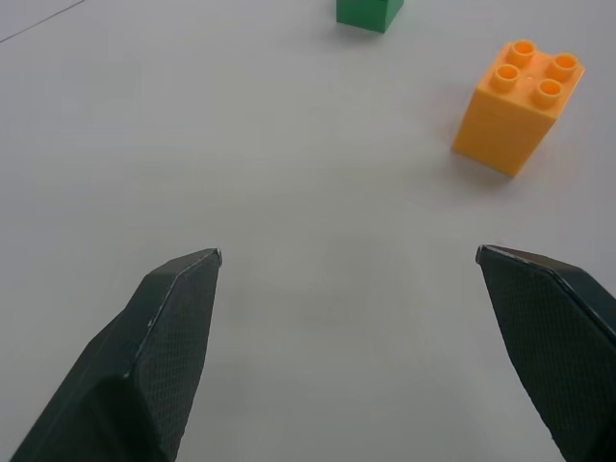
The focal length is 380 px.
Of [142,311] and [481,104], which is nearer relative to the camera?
[142,311]

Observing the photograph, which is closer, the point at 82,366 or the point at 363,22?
the point at 82,366

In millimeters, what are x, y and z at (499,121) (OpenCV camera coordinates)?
(73, -42, 143)

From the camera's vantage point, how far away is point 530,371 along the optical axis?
0.255ft

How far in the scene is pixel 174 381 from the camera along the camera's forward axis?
0.223 feet

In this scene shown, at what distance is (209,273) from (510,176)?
0.129 metres

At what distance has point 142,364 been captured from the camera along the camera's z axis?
0.057 meters

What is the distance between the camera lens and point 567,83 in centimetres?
13.7

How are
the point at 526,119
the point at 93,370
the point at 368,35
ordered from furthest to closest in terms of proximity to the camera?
the point at 368,35, the point at 526,119, the point at 93,370

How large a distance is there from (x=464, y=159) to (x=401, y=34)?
0.084m

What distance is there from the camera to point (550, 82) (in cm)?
13.3

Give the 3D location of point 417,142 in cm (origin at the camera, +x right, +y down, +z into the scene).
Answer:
(4.7, -3.9, 16.4)

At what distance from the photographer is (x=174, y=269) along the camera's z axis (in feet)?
0.261

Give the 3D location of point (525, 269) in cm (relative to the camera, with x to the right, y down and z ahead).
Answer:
(4.5, 0.8, 7.7)

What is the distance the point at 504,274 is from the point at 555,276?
0.015 metres

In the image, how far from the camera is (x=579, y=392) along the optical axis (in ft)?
0.212

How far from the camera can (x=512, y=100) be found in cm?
13.5

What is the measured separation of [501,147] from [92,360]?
0.153 m

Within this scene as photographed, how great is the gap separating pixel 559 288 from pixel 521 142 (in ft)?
0.307

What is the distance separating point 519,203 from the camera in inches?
5.89

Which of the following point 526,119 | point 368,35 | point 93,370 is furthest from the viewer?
point 368,35

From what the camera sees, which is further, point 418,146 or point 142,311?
point 418,146
